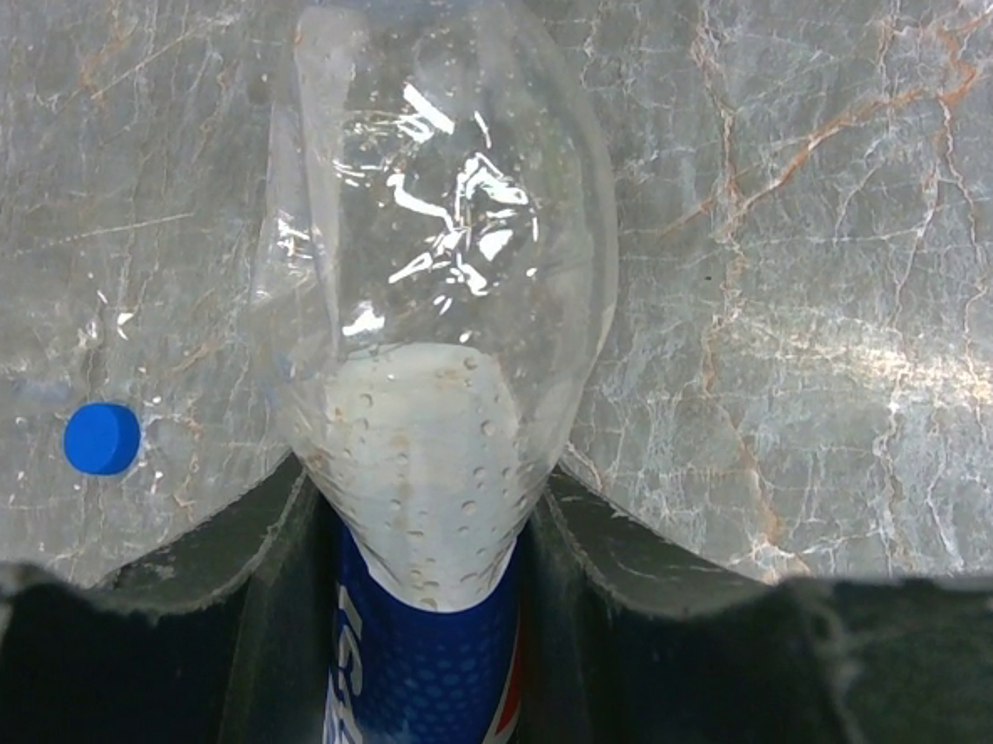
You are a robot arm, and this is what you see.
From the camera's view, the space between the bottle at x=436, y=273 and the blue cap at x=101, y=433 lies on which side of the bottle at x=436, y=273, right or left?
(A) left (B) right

A

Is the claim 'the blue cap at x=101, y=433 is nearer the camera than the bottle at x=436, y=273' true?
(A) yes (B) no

B

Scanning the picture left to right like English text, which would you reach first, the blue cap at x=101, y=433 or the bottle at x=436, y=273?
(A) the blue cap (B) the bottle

A

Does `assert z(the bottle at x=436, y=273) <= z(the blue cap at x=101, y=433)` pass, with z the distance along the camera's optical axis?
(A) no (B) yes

B

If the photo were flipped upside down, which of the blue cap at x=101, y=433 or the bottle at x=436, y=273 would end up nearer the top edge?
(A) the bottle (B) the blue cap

B

